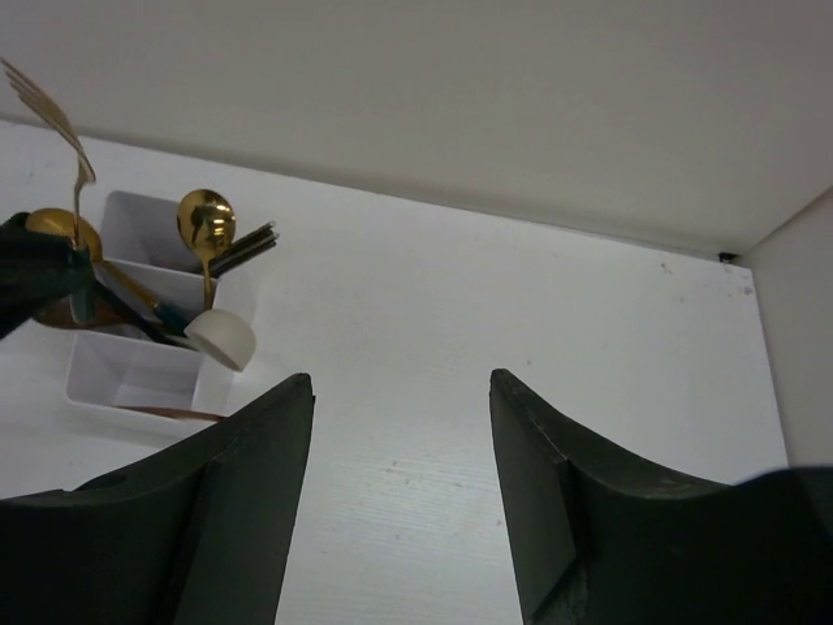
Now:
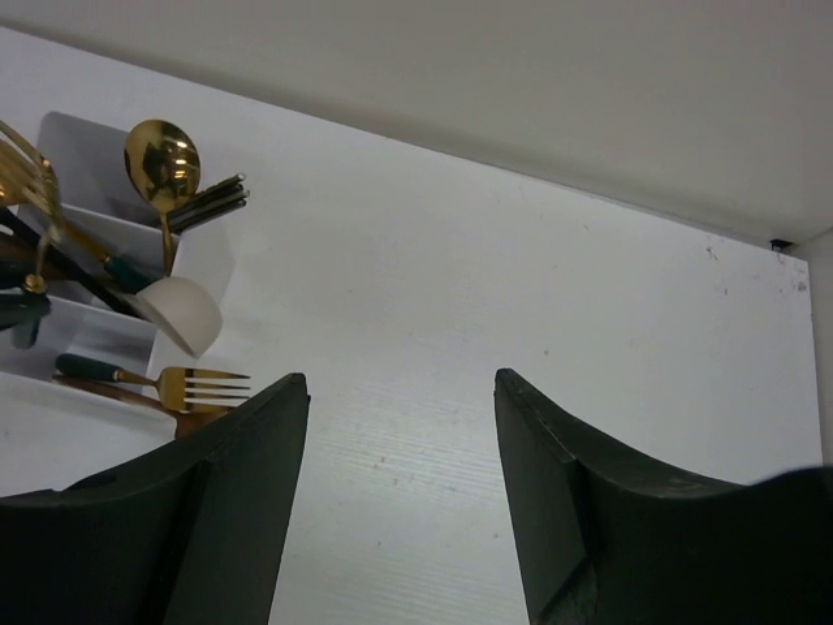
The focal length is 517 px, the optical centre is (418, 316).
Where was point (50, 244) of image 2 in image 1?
[109, 289]
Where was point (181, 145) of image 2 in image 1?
[220, 208]
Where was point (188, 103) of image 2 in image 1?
[208, 178]
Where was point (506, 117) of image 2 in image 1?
[476, 169]
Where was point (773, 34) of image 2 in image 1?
[676, 88]
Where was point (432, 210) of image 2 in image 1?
[421, 250]
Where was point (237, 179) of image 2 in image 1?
[268, 226]
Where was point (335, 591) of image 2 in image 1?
[361, 580]
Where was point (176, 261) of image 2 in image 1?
[215, 299]
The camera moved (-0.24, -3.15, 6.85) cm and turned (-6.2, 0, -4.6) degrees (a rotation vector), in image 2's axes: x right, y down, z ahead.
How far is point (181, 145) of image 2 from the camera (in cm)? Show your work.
Same point in image 1: (220, 208)
Lens distortion: small
Corrected for the turn = (220, 208) rotated by (6.2, 0, 4.6) degrees = (226, 132)
Parallax in x = 226 − 181 = 45 px
Pixels from centre = 226 − 418 = -192 px
Depth = (focal length × move right − pixels from centre × move ahead) / parallax = (517 × (-0.24) − (-192) × 6.85) / 45 = (-124.08 − (-1315.2)) / 45 = 1191.12 / 45 = 26.5 cm
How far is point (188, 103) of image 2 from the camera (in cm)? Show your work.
Same point in image 1: (208, 178)
Lens distortion: small
Corrected for the turn = (208, 178) rotated by (6.2, 0, 4.6) degrees = (215, 99)
Parallax in x = 215 − 188 = 27 px
Pixels from centre = 215 − 418 = -203 px
Depth = (focal length × move right − pixels from centre × move ahead) / parallax = (517 × (-0.24) − (-203) × 6.85) / 27 = (-124.08 − (-1390.55)) / 27 = 1266.47 / 27 = 46.9 cm
